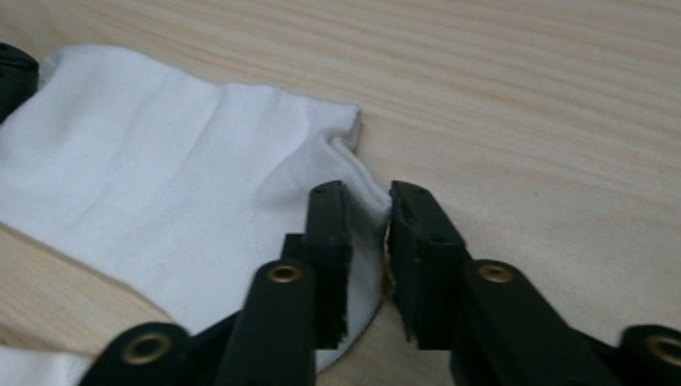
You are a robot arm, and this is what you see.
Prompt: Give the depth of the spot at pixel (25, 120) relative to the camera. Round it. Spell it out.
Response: fourteen centimetres

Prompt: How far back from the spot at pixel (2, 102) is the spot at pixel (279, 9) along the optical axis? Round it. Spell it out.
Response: four centimetres

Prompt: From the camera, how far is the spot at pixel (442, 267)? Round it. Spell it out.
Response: seven centimetres

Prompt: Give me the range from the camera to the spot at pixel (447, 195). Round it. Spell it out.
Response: twelve centimetres

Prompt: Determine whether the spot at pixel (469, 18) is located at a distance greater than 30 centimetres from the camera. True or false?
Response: false

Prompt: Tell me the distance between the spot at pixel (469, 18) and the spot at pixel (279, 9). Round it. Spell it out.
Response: eight centimetres

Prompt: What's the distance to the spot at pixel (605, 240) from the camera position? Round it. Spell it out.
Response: eleven centimetres

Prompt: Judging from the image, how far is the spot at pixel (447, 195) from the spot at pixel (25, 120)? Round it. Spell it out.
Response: fifteen centimetres

